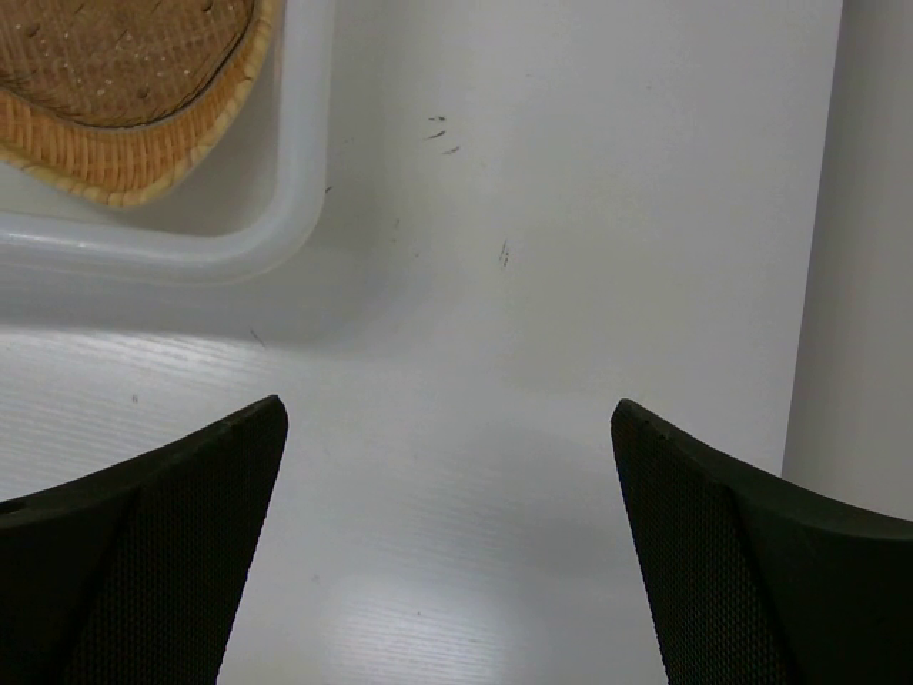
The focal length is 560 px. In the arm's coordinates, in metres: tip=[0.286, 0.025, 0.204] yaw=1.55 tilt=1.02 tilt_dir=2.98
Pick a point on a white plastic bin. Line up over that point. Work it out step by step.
White plastic bin: pixel (246, 210)
Spot straight below the gripper: (391, 411)
Offset right in the image ~ -0.089 m
Offset up in the image ~ 0.118 m
Image right, in the arm's axes = (cos(yaw), sin(yaw)) = (cos(1.55), sin(1.55)) = (0.021, 1.000)
Image up, in the arm's axes = (-sin(yaw), cos(yaw)) = (-1.000, 0.021)
Move = offset right * image right + offset up * image up = -0.089 * (0.021, 1.000) + 0.118 * (-1.000, 0.021) = (-0.120, -0.087) m
New position = tip + move = (0.286, 0.025) + (-0.120, -0.087) = (0.166, -0.062) m
Distance to move = sqrt((-0.120)**2 + (-0.087)**2) = 0.148 m
Lined up before moving (within 0.02 m)? 0.148 >= 0.02, so no
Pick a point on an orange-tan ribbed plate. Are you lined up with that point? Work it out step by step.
Orange-tan ribbed plate: pixel (121, 92)
Spot straight below the gripper: (391, 411)
Offset right in the image ~ -0.151 m
Offset up in the image ~ 0.169 m
Image right, in the arm's axes = (cos(yaw), sin(yaw)) = (cos(1.55), sin(1.55)) = (0.021, 1.000)
Image up, in the arm's axes = (-sin(yaw), cos(yaw)) = (-1.000, 0.021)
Move = offset right * image right + offset up * image up = -0.151 * (0.021, 1.000) + 0.169 * (-1.000, 0.021) = (-0.172, -0.147) m
New position = tip + move = (0.286, 0.025) + (-0.172, -0.147) = (0.114, -0.122) m
Distance to move = sqrt((-0.172)**2 + (-0.147)**2) = 0.226 m
Lined up (within 0.02 m)? 0.226 >= 0.02, so no
